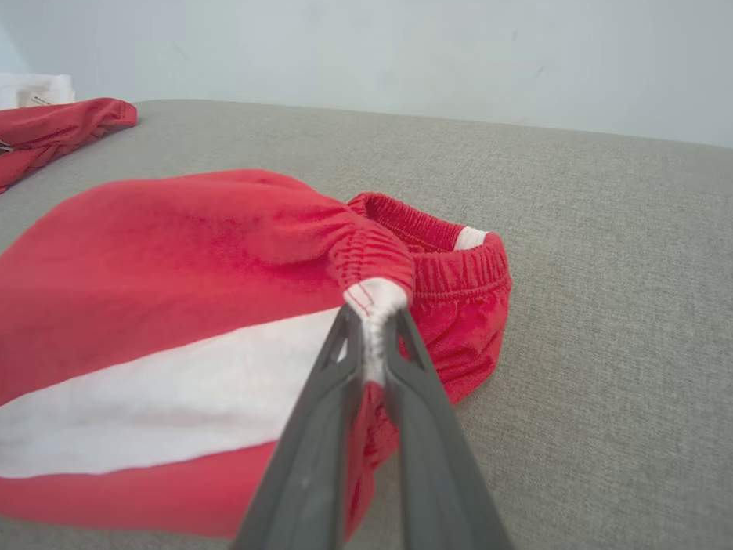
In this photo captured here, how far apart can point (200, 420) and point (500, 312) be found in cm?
11.5

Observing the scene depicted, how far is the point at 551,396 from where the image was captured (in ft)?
0.463

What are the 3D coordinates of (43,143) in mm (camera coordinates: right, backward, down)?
(-312, -385, -127)

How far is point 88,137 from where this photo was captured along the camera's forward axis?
0.415 m

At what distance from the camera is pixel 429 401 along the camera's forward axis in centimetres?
6.9

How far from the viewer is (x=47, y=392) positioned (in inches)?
5.76

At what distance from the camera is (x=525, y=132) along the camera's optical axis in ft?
1.042

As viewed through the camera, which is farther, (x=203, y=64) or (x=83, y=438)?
(x=203, y=64)

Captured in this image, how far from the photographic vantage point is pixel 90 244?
163 millimetres

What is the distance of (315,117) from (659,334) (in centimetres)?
34.3

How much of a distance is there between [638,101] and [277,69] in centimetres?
48.7

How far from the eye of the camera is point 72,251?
6.40 inches

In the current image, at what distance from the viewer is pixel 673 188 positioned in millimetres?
225

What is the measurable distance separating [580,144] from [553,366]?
212mm

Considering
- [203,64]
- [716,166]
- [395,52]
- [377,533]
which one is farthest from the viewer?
[203,64]

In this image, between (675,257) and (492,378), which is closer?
(492,378)

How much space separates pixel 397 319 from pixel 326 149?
253 millimetres

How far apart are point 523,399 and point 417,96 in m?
0.475

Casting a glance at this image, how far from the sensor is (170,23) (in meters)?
0.648

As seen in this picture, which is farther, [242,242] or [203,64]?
[203,64]

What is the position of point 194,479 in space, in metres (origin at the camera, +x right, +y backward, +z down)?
(-0.056, -0.123, 0.067)

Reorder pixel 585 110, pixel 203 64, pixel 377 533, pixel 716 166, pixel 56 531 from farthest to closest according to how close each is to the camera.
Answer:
pixel 203 64, pixel 585 110, pixel 716 166, pixel 56 531, pixel 377 533

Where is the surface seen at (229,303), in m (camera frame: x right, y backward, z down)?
(-0.049, -0.140, 0.010)
